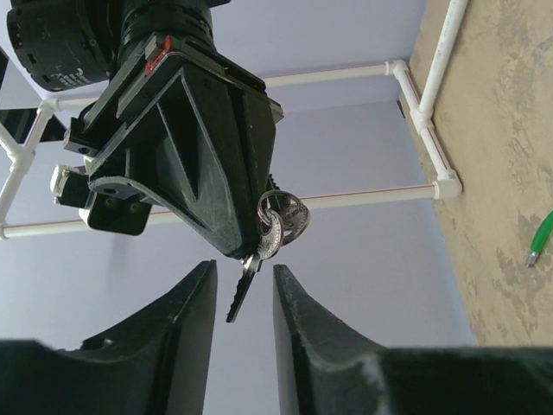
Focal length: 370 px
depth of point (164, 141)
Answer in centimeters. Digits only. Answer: 18.0
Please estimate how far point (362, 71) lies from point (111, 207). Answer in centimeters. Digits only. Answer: 79.9
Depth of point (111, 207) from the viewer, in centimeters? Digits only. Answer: 24.6
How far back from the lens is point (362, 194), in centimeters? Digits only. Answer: 67.8
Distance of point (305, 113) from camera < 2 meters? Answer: Yes.
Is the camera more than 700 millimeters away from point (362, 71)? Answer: Yes.
